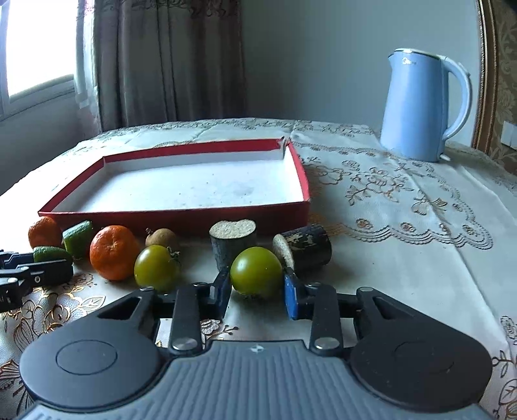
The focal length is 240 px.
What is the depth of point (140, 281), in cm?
15.3
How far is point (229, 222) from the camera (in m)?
0.191
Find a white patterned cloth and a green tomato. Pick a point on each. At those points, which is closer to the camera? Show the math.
White patterned cloth: pixel (426, 234), depth ≈ 21.1 cm
Green tomato: pixel (255, 271), depth ≈ 14.3 cm
Comparison: 14.3 < 21.1
Answer: green tomato
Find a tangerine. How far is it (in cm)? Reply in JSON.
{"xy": [113, 248], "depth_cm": 16.0}
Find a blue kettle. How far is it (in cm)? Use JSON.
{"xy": [415, 130], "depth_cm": 38.0}
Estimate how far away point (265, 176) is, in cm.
32.1
